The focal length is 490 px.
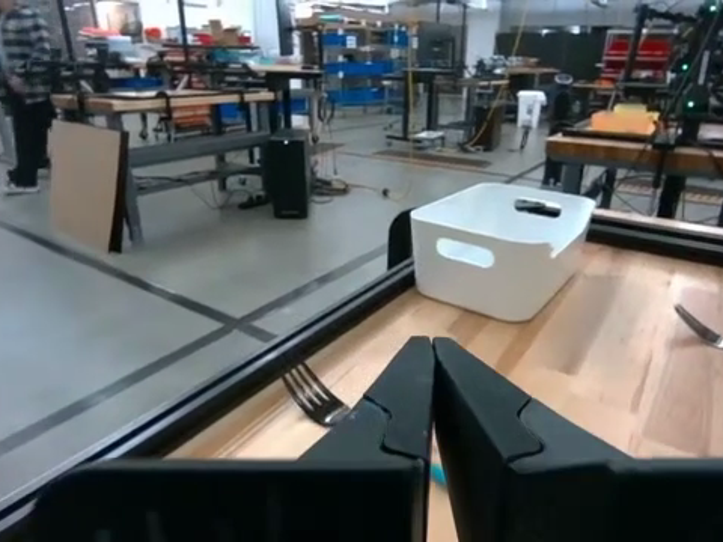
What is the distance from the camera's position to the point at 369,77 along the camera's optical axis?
603.8 cm

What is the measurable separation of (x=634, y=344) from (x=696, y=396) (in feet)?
0.244

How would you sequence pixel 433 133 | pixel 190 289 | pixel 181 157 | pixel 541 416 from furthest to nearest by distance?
1. pixel 433 133
2. pixel 181 157
3. pixel 190 289
4. pixel 541 416

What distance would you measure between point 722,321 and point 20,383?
2.143 metres

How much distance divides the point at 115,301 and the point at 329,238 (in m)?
1.312

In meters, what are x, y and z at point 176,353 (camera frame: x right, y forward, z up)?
(-0.737, 1.996, -0.329)

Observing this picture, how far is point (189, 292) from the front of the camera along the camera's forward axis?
8.186ft

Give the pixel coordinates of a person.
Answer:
(23,91)

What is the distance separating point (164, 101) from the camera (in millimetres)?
3081

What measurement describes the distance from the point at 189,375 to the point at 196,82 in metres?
2.759

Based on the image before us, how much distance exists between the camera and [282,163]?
357.5cm

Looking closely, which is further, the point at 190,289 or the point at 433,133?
the point at 433,133

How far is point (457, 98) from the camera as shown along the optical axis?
6.056 meters

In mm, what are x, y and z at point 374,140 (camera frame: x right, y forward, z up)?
(163, 5974, 1591)

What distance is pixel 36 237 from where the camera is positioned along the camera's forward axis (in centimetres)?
324.8

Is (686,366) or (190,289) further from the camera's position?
(190,289)

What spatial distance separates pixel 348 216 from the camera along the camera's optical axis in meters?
3.666

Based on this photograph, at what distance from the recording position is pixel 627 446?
0.295m
